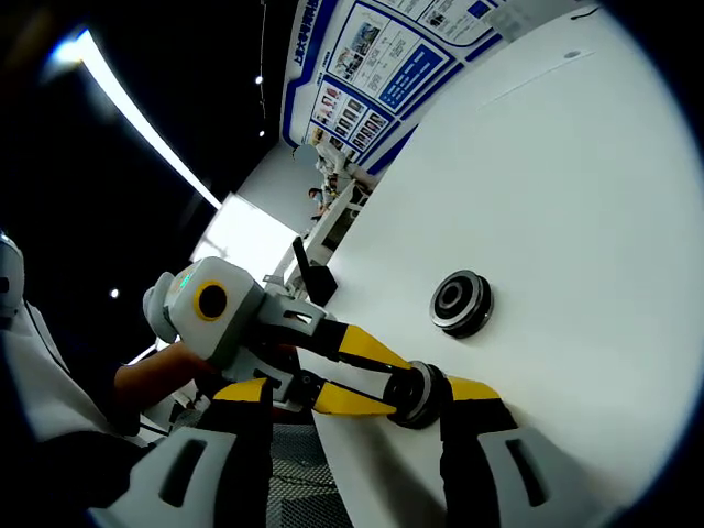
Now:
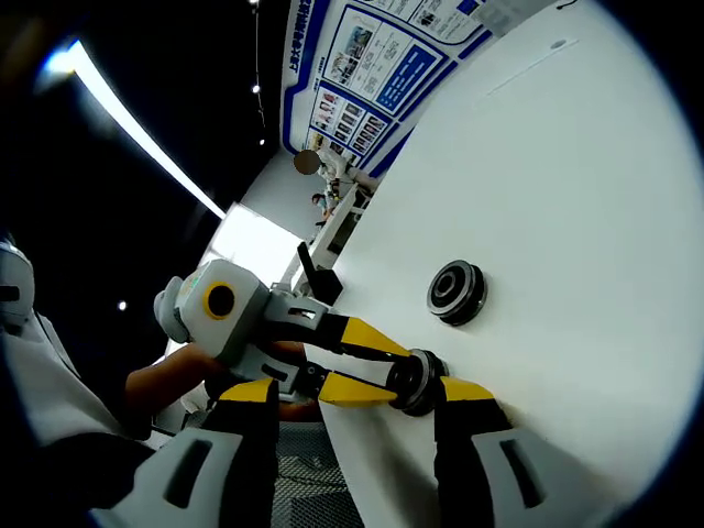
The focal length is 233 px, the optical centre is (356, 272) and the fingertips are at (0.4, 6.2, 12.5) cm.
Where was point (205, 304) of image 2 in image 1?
[195, 304]
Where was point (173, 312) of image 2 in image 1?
[162, 311]
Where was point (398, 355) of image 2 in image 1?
[399, 368]
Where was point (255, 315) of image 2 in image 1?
[248, 316]
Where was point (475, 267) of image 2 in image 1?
[483, 279]
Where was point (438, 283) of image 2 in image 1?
[442, 293]
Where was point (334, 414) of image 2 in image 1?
[327, 419]
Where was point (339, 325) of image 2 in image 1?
[337, 332]
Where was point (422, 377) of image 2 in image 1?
[423, 391]
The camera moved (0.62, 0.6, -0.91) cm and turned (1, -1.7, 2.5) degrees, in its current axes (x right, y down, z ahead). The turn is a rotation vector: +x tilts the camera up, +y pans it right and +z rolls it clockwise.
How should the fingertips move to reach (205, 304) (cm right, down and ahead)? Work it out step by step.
Same point in image 1: (195, 304)
Lens distortion: too large to triangulate
Estimated depth ≈ 13.7 cm
Right of the camera ≈ -10.6 cm
Down from the camera ≈ 2.2 cm
From the fingertips = (right, down, depth) - fingertips = (-10.6, 2.2, 13.7) - (0.4, 6.2, 12.5) = (-11.0, -4.0, 1.2) cm
Would closing now pinch that exact spot? no
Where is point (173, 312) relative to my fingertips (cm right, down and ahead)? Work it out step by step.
Same point in image 1: (162, 311)
Lens distortion: too large to triangulate
Estimated depth ≈ 14.4 cm
Right of the camera ≈ -14.9 cm
Down from the camera ≈ 3.2 cm
From the fingertips = (right, down, depth) - fingertips = (-14.9, 3.2, 14.4) - (0.4, 6.2, 12.5) = (-15.3, -3.0, 1.9) cm
Would closing now pinch that exact spot? no
